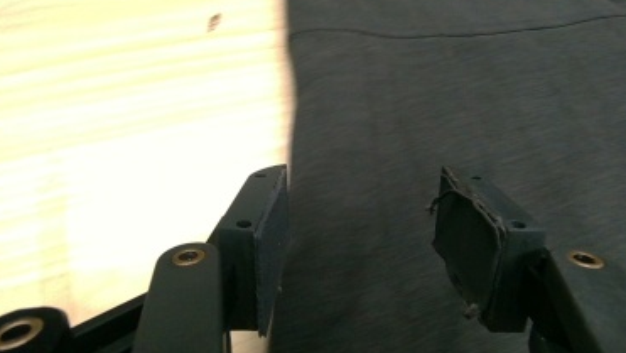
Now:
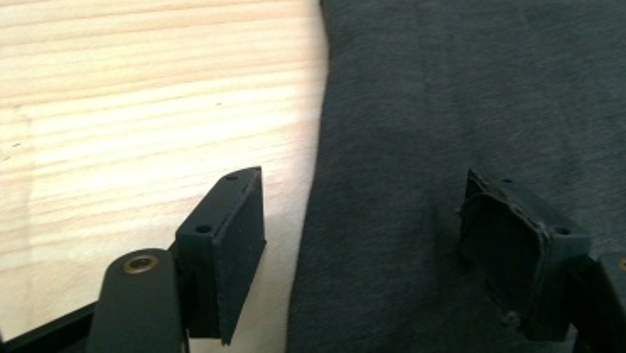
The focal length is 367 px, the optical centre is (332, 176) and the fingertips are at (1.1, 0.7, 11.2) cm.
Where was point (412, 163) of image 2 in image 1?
[362, 174]
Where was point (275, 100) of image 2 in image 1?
[257, 131]
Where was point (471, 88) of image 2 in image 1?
[410, 112]
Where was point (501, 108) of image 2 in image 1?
[435, 127]
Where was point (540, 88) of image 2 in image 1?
[465, 109]
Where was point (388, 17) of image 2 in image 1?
[340, 62]
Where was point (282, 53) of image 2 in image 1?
[260, 93]
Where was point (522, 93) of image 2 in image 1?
[451, 114]
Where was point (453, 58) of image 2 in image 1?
[395, 89]
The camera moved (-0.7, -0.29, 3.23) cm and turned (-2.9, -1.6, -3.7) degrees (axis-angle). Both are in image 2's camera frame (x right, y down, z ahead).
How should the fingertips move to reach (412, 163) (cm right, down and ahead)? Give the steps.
In image 1: (362, 174)
Lens distortion: small
Without the rotation = (362, 174) rotated by (2.9, 1.6, 3.7) degrees = (373, 158)
Disparity in x = 373 - 412 = -39 px
Pixels from centre = 373 - 332 = 41 px
Depth = (focal length × move right - pixels from centre × move ahead) / disparity = (367 × (-0.7) - 41 × 3.23) / (-39) = (-256.9 - 132.43) / (-39) = -389.33 / (-39) = 10.0 cm
Right of the camera = (x - centre x) × depth / focal length = (412 - 332) × 10.0 / 367 = 2.2 cm
Down from the camera = (y - centre y) × depth / focal length = (163 - 176) × 10.0 / 367 = -0.4 cm
Offset = (right, down, depth) - fingertips = (2.2, -0.4, 10.0) - (1.1, 0.7, 11.2) = (1.1, -1.1, -1.2) cm
Would the fingertips close on that exact spot? maybe
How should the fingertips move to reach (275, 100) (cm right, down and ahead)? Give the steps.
In image 1: (257, 131)
Lens distortion: small
Without the rotation = (257, 131) rotated by (2.9, 1.6, 3.7) degrees = (271, 108)
Disparity in y = 108 - 100 = 8 px, too small to triangulate
Estimated depth ≈ 13.1 cm
Right of the camera = (x - centre x) × depth / focal length = (275 - 332) × 13.1 / 367 = -2.0 cm
Down from the camera = (y - centre y) × depth / focal length = (100 - 176) × 13.1 / 367 = -2.7 cm
Offset = (right, down, depth) - fingertips = (-2.0, -2.7, 13.1) - (1.1, 0.7, 11.2) = (-3.1, -3.4, 1.9) cm
Would the fingertips close on that exact spot? no
